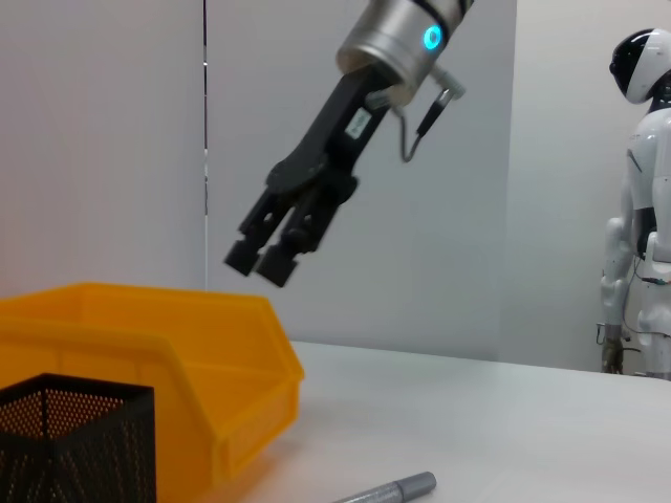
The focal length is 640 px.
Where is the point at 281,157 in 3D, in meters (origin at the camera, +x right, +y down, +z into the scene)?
(-0.061, -0.125, 0.829)

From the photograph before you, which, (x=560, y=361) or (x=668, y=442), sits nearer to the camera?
(x=668, y=442)

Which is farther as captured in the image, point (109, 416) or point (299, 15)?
point (299, 15)

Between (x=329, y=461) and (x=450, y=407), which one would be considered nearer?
(x=329, y=461)

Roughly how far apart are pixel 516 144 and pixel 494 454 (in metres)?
1.998

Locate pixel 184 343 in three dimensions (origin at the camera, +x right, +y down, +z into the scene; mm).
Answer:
(-118, 73, 525)

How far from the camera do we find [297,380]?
49.5 cm

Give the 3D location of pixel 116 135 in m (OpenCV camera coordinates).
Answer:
(-0.225, -0.126, 0.683)

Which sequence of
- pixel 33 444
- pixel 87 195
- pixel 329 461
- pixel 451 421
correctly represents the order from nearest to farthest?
1. pixel 33 444
2. pixel 329 461
3. pixel 451 421
4. pixel 87 195

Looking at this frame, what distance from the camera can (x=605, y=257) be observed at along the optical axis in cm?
216.9

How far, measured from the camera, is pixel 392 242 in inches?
31.51

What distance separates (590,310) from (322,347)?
1.780 meters

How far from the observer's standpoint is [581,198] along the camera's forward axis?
7.540 ft

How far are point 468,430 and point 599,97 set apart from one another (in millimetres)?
2016

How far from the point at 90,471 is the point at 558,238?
2.261 meters

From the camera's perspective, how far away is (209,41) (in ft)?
2.765

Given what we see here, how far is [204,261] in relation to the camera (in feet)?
2.847

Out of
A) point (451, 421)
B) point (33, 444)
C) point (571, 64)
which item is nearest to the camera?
point (33, 444)

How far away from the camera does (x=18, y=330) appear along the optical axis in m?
0.422

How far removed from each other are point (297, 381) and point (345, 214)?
13.94 inches

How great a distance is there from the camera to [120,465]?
298mm

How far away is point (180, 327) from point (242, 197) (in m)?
0.350

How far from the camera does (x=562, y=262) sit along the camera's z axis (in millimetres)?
2333
